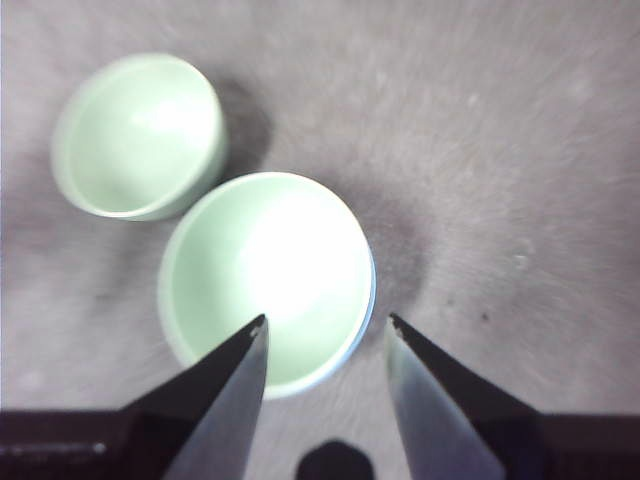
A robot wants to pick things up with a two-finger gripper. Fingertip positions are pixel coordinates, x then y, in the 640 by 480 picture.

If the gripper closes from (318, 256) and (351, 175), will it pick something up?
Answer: Yes

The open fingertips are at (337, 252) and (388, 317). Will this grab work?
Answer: No

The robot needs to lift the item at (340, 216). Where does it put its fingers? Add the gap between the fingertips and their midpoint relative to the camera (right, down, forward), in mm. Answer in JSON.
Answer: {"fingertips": [[277, 266], [279, 169]], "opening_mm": 73, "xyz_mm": [-35, -16, 320]}

